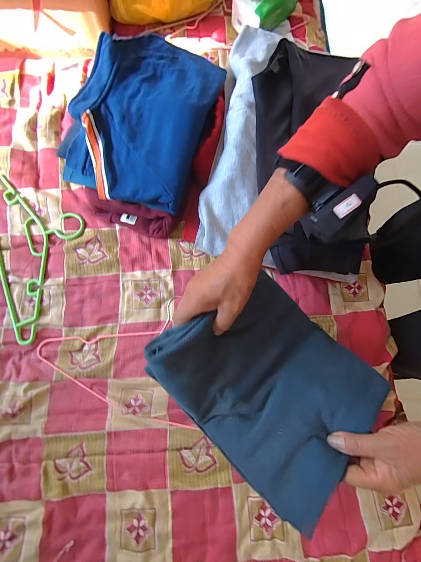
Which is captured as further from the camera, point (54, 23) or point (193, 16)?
point (193, 16)

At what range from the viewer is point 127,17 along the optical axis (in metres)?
0.57

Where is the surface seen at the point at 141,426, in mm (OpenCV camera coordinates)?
(-120, 250, 411)

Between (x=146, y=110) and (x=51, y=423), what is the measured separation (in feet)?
1.84

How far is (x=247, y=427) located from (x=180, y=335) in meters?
0.15

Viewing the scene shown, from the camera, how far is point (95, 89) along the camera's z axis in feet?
1.30

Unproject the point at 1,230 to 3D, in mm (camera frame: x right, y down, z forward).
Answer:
(-415, -101, 461)

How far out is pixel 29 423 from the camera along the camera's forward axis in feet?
1.31

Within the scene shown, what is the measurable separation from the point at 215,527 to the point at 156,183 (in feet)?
1.85

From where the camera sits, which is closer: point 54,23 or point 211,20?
point 54,23

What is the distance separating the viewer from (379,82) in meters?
0.20

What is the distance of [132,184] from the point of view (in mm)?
411

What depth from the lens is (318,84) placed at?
0.48 m

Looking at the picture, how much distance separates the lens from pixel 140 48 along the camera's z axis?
437mm

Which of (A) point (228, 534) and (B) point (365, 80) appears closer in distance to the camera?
(B) point (365, 80)

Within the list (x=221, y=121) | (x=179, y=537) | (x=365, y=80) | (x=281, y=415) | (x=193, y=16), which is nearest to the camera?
(x=365, y=80)

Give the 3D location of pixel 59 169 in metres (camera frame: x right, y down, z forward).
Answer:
(-0.324, -0.239, 0.500)

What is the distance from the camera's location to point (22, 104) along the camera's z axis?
1.718 feet

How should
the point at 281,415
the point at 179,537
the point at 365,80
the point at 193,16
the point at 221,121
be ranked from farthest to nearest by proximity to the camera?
the point at 193,16
the point at 221,121
the point at 179,537
the point at 281,415
the point at 365,80

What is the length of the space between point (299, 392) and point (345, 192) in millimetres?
245

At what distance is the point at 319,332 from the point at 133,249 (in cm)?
36.7

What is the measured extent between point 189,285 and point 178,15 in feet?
2.39

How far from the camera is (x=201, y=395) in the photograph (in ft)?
0.99
